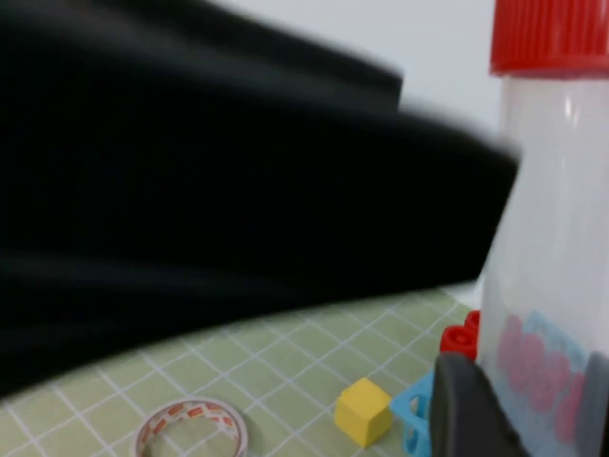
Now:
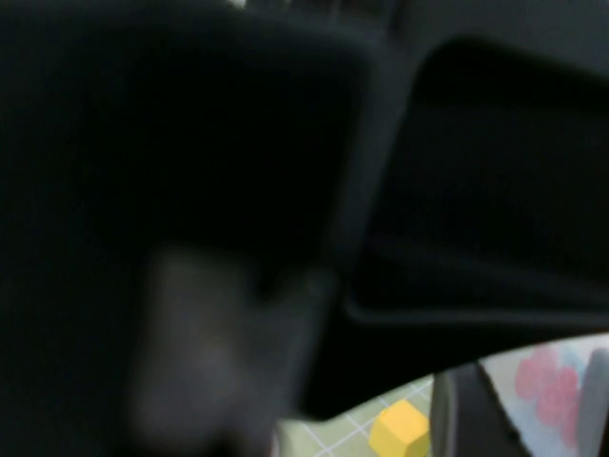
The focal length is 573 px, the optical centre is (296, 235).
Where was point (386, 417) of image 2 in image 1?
[347, 395]
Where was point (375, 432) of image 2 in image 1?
[338, 411]
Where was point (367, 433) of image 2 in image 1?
[333, 413]
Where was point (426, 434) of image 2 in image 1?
[387, 409]
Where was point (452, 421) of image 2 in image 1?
on the gripper
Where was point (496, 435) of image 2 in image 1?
on the gripper
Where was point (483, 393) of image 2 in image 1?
on the gripper
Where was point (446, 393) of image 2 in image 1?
on the gripper
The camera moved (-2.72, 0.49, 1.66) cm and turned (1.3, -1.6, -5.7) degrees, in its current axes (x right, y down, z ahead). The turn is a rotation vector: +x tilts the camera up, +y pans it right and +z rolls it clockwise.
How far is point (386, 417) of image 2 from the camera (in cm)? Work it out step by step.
In image 1: (347, 395)
Lens distortion: small
Corrected for the turn = (347, 395) rotated by (-1.3, 1.6, 5.7) degrees = (347, 415)
Disparity in x = 347 - 386 = -39 px
Pixels from centre = 347 - 296 = 51 px
Depth = (focal length * move right - pixels from centre * move ahead) / disparity = (573 * (-2.72) - 51 * 1.66) / (-39) = (-1558.56 - 84.66) / (-39) = -1643.22 / (-39) = 42.1 cm
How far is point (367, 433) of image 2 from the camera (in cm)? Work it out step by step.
In image 1: (333, 413)
Lens distortion: small
Corrected for the turn = (333, 413) rotated by (-1.3, 1.6, 5.7) degrees = (331, 431)
Disparity in x = 331 - 367 = -36 px
Pixels from centre = 331 - 296 = 35 px
Depth = (focal length * move right - pixels from centre * move ahead) / disparity = (573 * (-2.72) - 35 * 1.66) / (-36) = (-1558.56 - 58.1) / (-36) = -1616.66 / (-36) = 44.9 cm
